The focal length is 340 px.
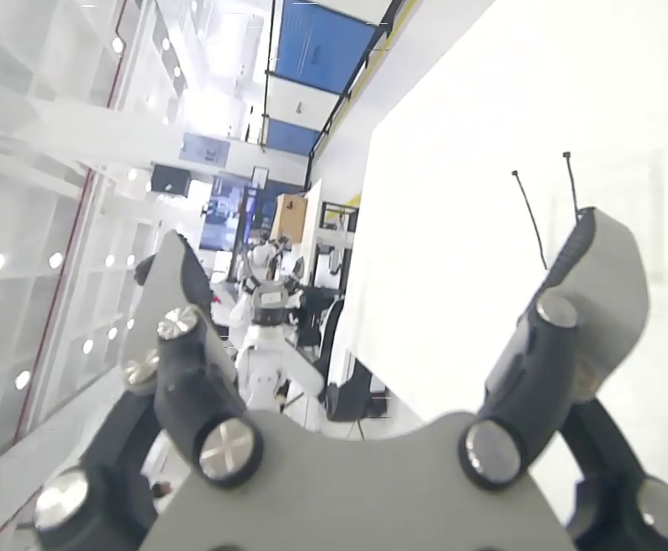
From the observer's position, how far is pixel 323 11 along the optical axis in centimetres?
274.4

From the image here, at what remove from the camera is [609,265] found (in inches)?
3.00

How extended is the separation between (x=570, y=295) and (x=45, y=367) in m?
6.036

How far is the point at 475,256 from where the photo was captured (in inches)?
16.81

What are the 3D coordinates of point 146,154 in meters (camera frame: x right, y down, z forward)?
(-2.179, -1.484, 4.253)

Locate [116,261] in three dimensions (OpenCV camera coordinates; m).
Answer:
(-3.118, -0.308, 5.674)

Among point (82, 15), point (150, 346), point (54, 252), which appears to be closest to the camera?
point (150, 346)

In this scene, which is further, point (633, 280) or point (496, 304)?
point (496, 304)

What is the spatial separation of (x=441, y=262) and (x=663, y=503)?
1.524 feet

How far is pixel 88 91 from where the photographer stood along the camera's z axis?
4068mm

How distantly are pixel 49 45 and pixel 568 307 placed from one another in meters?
5.023

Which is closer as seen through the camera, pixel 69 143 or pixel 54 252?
pixel 69 143

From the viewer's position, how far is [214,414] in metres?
0.077

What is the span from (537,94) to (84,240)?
593.9cm

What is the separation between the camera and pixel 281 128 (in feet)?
15.177

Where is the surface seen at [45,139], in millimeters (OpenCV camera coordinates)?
(-2905, -1454, 3823)

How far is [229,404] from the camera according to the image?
79 millimetres

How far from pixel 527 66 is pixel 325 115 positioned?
170.93 inches

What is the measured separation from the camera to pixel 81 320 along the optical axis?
5.452 m

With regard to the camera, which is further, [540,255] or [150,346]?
[540,255]

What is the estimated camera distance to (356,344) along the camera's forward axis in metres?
0.889

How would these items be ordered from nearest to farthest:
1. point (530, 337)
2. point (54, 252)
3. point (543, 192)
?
point (530, 337), point (543, 192), point (54, 252)

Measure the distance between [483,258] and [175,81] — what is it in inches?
233.82
